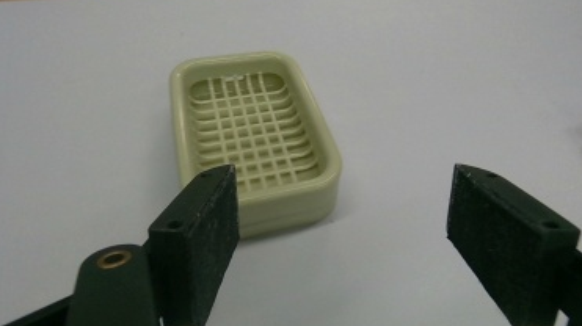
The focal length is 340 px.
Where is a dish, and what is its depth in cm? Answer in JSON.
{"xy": [254, 140], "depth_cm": 20.6}
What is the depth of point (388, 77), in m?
0.285
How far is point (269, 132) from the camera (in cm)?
22.0
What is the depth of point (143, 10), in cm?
31.8
